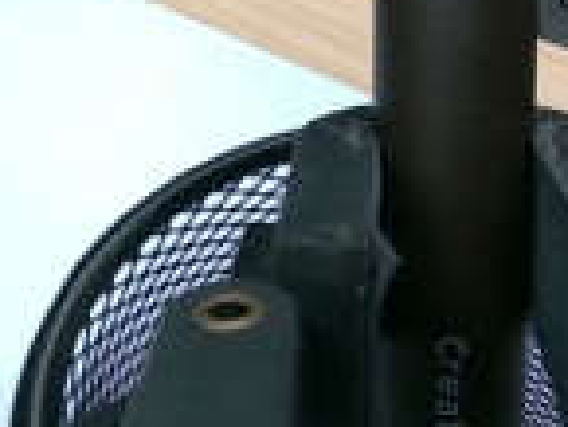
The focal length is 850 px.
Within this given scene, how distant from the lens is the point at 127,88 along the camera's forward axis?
1.045 feet

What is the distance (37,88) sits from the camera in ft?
1.060

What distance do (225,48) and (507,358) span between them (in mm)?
263

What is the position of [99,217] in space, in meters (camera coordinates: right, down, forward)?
(-0.055, 0.000, 0.269)

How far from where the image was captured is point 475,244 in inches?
3.21

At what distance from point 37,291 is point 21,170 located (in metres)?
0.056

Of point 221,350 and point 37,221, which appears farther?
point 37,221

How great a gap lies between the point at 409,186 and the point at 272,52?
28.1cm

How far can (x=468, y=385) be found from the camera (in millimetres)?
85

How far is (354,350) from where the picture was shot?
0.071 metres

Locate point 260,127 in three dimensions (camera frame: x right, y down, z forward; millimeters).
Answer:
(-7, -30, 295)

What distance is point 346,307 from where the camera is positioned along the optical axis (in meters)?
0.069

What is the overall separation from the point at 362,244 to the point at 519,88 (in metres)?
0.024

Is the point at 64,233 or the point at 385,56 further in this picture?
the point at 64,233

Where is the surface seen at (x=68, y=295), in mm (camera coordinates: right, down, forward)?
(-25, 10, 107)

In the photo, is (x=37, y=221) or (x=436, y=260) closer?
(x=436, y=260)

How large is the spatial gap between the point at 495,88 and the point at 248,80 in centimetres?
24.2

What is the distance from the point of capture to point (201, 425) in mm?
57

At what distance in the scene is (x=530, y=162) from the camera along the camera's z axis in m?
0.083

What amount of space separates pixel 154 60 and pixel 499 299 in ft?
0.871

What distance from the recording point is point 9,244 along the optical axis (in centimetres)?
26.4
